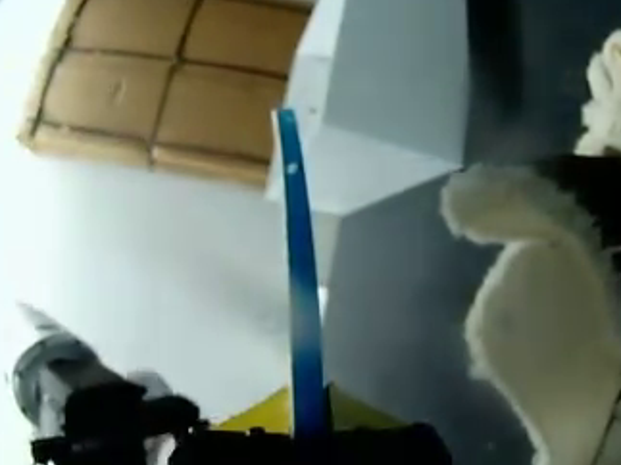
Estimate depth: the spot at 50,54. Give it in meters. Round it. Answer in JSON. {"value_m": 1.3}
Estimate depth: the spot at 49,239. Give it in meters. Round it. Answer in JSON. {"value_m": 1.4}
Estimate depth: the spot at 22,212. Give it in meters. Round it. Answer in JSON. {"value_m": 1.3}
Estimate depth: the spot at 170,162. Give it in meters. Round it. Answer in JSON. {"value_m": 1.4}
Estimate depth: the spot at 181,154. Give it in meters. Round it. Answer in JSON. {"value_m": 1.4}
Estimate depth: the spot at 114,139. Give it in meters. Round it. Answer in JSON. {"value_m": 1.3}
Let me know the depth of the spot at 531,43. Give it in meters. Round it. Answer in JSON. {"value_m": 0.3}
